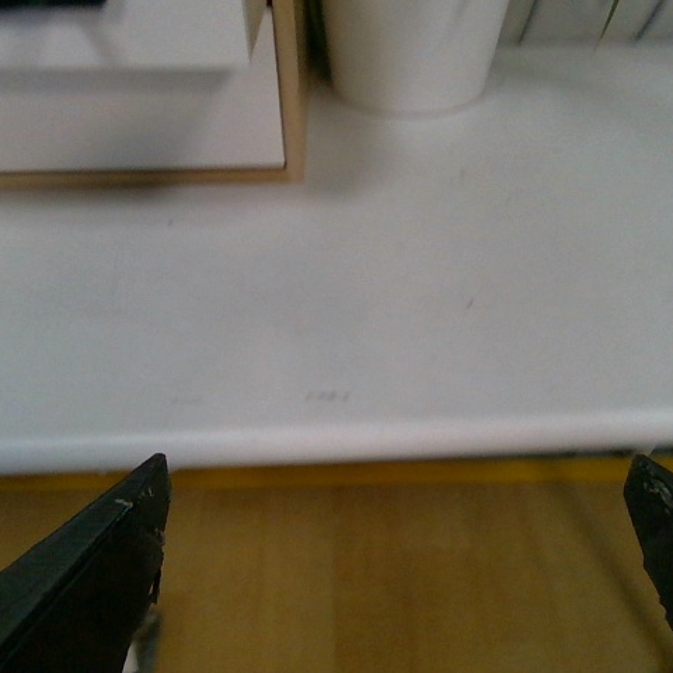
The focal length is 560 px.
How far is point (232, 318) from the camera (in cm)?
31.4
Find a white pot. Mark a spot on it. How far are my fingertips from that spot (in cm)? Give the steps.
Where the fingertips would meet: at (385, 468), depth ≈ 10.0 cm
White pot: at (407, 56), depth ≈ 43.5 cm
Ahead = object depth - fingertip depth = 43.5 - 10.0 = 33.5 cm
Right of the fingertips ≈ 4.4 cm
Down from the fingertips ≈ -24.7 cm
Total distance = √(ahead² + right² + down²) = √(33.5² + 4.4² + (-24.7)²) = 41.9 cm
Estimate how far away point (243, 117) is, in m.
0.37
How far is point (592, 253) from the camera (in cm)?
35.1
